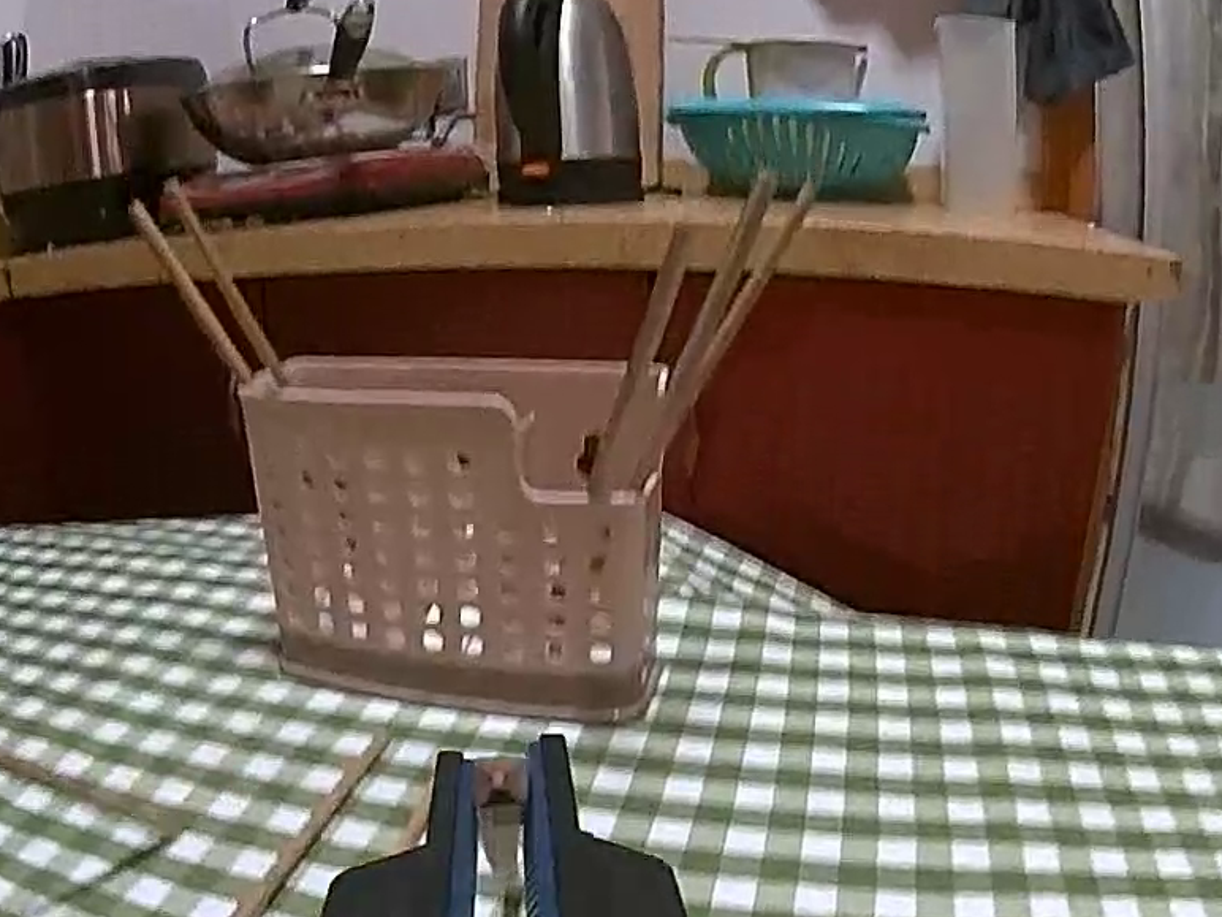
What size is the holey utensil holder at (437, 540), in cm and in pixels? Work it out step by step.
Physical size ≈ 15.5 cm
Opposite edges: (450, 358), (450, 700)
Size in pixels = 700 − 358 = 342 px
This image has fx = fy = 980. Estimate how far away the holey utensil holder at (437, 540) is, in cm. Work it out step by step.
Depth = focal length × physical size / size in pixels = 980 × 15.5 / 342 = 44.4 cm
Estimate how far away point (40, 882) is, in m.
0.33
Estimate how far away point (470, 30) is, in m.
1.23
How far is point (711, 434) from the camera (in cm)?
75.0
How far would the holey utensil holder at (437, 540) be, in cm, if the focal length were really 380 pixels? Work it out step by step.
Depth = focal length × physical size / size in pixels = 380 × 15.5 / 342 = 17.2 cm
